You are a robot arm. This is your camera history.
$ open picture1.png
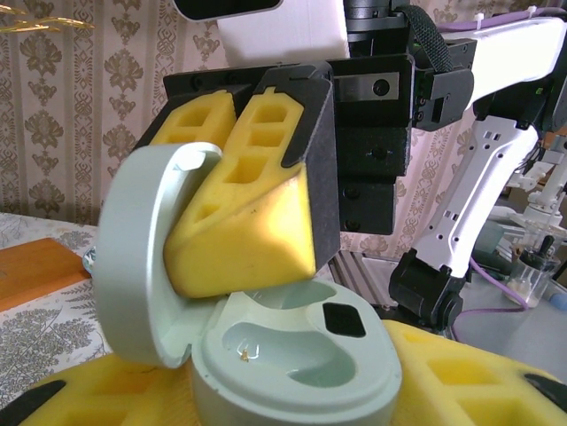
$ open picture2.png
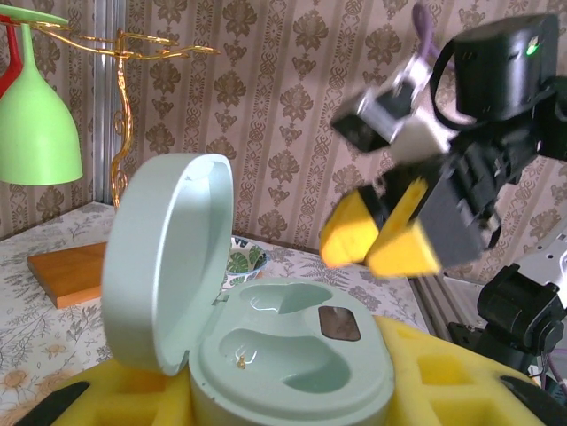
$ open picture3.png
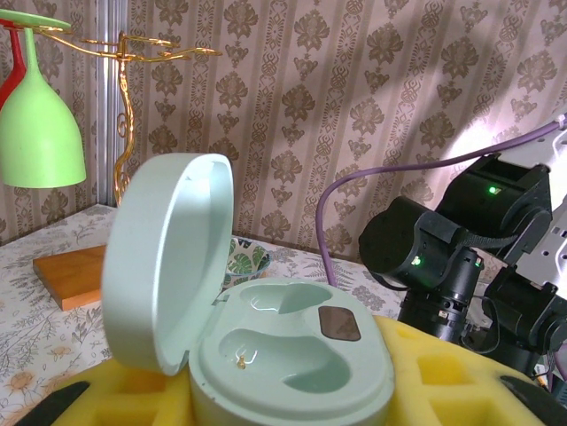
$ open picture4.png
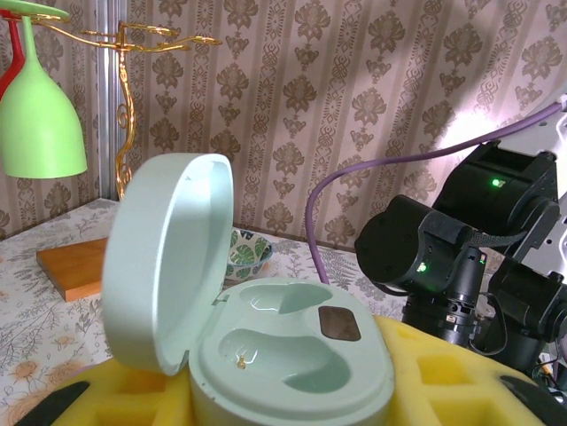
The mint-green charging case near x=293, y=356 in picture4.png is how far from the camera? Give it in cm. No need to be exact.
It's 7 centimetres away.
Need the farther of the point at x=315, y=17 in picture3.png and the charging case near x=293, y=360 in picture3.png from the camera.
The farther one is the point at x=315, y=17 in picture3.png.
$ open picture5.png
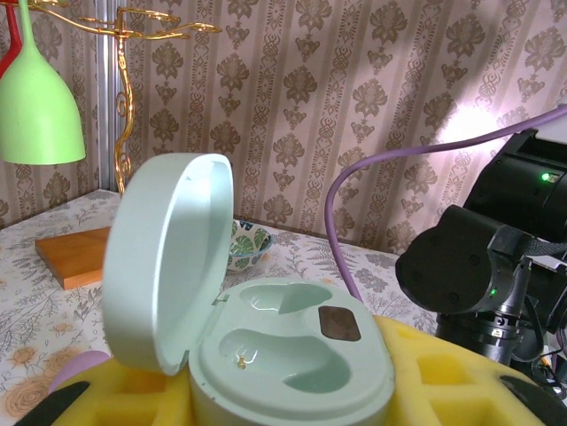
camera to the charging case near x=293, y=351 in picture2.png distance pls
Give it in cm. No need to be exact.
Its depth is about 7 centimetres.
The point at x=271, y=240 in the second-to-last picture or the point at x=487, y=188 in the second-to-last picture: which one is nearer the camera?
The closer one is the point at x=487, y=188 in the second-to-last picture.
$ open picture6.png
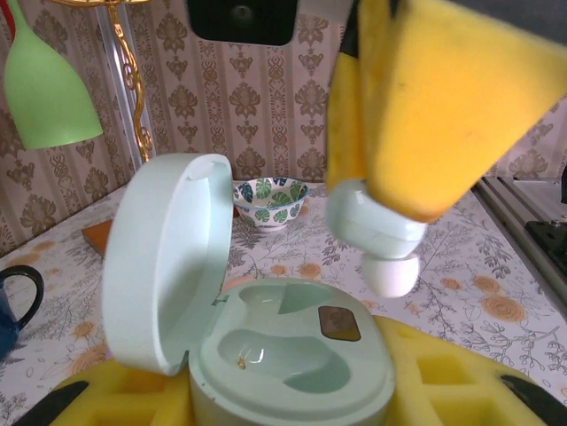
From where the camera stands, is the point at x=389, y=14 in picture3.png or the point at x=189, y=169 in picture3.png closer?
The point at x=189, y=169 in picture3.png sits closer.
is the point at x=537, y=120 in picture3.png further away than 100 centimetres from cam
No.
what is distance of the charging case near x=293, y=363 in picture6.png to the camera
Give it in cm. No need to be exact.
Roughly 7 centimetres from the viewpoint.
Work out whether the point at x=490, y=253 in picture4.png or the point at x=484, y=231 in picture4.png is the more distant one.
The more distant is the point at x=490, y=253 in picture4.png.
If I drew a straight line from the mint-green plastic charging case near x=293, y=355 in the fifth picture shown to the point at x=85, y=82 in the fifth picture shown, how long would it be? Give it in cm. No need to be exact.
Roughly 79 centimetres in a straight line.
